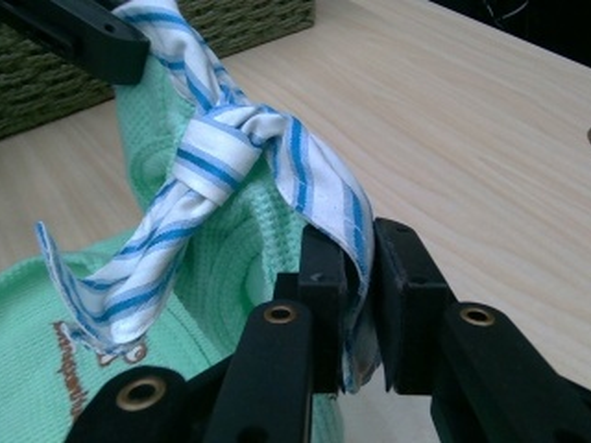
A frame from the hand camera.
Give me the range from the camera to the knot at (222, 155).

It's roughly 8.8 centimeters from the lens.

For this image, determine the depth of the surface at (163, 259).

8.9 centimeters, roughly.

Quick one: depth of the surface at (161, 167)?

Depth: 12.4 centimeters.

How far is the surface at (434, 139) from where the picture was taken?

28.7 centimeters.

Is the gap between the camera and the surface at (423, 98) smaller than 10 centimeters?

nope

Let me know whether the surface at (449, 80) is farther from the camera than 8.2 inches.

yep

